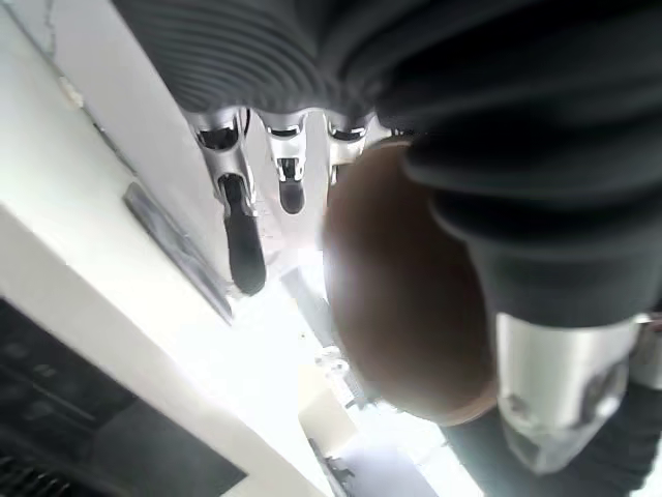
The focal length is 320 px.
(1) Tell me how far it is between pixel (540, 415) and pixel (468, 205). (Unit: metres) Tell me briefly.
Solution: The distance separating pixel (540, 415) and pixel (468, 205) is roughly 0.063 metres.
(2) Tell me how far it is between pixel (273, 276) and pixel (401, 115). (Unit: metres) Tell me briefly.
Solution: The distance separating pixel (273, 276) and pixel (401, 115) is roughly 0.887 metres.
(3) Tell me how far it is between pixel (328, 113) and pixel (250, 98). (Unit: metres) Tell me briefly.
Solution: The distance separating pixel (328, 113) and pixel (250, 98) is roughly 0.044 metres.
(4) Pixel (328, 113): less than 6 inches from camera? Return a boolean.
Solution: True
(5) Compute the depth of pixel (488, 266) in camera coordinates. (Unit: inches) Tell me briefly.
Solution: The camera sees pixel (488, 266) at a depth of 2.7 inches.
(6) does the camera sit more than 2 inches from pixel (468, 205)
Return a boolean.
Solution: True
